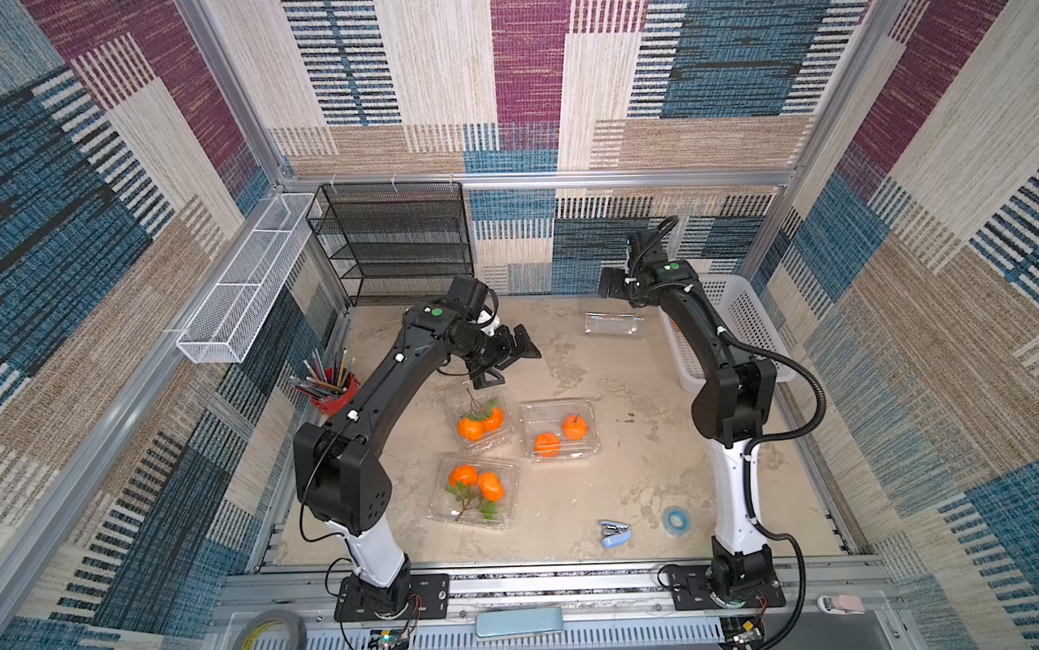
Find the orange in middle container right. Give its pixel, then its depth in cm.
(574, 427), 91.3 cm
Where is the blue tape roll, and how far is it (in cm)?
(676, 522), 83.0 cm
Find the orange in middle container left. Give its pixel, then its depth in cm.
(547, 444), 88.8 cm
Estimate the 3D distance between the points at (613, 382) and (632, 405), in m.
0.075
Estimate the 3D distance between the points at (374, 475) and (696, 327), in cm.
50.6
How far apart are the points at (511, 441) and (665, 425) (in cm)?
36.6
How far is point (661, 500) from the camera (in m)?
0.857
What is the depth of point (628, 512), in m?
0.846
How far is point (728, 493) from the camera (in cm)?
64.2
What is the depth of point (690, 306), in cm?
66.7
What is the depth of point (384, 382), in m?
0.513
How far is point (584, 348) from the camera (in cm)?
111.0
